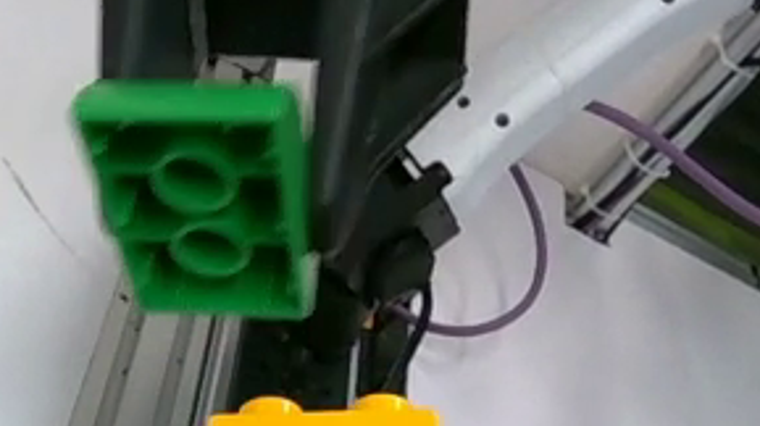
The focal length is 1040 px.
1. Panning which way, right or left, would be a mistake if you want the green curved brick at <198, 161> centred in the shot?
right
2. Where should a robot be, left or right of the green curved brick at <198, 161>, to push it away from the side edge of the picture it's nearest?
left
